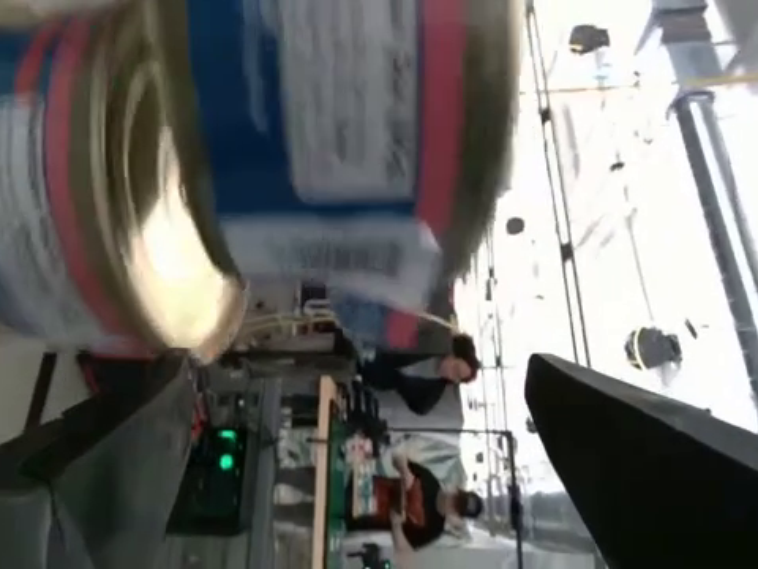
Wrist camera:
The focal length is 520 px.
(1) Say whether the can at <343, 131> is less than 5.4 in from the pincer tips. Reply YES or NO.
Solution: YES
